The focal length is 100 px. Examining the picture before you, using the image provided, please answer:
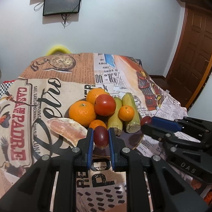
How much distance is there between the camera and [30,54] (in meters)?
0.806

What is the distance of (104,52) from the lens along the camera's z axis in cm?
119.5

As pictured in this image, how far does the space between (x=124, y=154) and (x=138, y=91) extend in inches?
12.60

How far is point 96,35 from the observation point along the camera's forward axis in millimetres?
998

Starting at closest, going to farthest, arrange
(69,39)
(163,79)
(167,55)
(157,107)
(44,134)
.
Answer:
(44,134) → (157,107) → (69,39) → (167,55) → (163,79)

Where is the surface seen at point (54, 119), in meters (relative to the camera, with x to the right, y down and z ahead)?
(-0.099, 0.026, 0.177)

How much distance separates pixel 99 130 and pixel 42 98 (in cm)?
22.2

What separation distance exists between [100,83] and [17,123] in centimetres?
31.6

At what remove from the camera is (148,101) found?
1.063 feet

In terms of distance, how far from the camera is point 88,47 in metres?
1.068

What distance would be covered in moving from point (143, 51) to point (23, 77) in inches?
64.20

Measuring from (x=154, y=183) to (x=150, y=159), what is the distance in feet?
0.072

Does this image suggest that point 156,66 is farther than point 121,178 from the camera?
Yes

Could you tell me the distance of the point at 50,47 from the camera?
88.4 centimetres

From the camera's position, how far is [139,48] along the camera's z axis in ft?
4.282

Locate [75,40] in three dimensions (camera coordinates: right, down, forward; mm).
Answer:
(-341, -760, 956)

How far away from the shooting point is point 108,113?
0.679 ft

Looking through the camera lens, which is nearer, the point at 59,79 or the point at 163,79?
the point at 59,79

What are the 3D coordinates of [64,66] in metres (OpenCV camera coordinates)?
(-0.176, -0.169, 0.385)

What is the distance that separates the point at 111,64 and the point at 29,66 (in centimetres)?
39.2

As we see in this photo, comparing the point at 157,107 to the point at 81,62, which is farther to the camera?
the point at 81,62

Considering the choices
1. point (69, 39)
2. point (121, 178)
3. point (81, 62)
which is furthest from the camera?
point (69, 39)

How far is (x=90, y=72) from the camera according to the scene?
420mm
